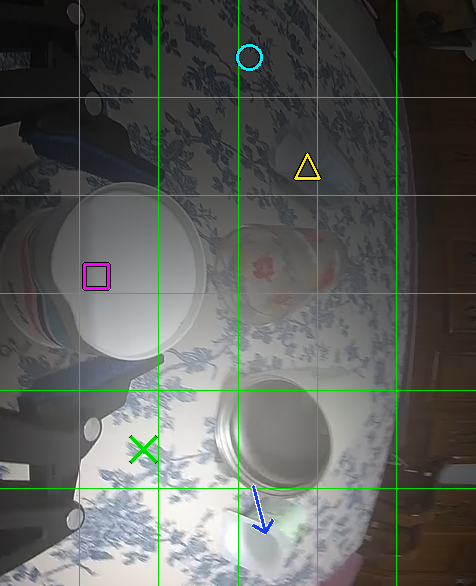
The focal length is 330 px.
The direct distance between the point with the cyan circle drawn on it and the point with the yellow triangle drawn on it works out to 128 mm.
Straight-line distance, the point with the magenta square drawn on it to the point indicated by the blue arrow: 251 mm.
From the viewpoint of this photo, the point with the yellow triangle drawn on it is 251 mm away.
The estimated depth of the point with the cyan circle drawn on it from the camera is 252 mm.
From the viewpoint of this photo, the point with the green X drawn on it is 184 mm away.
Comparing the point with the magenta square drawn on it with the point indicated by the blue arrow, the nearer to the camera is the point with the magenta square drawn on it.
